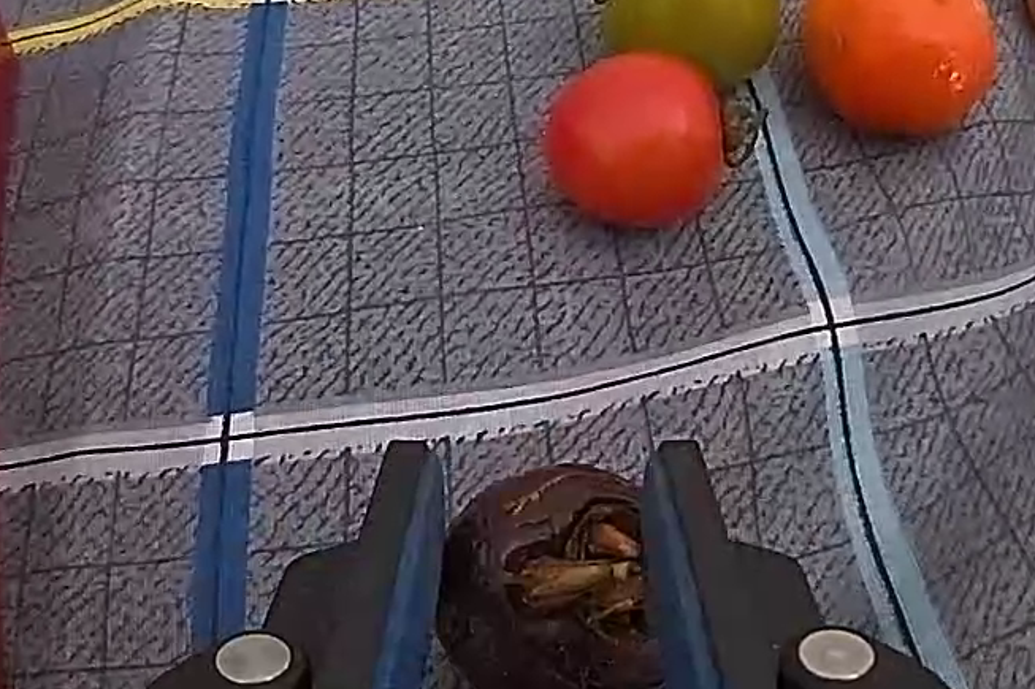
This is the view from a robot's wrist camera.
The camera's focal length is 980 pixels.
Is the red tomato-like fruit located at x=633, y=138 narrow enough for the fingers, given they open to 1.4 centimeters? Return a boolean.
False
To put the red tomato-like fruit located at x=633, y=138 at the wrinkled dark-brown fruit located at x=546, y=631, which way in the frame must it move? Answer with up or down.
Down.
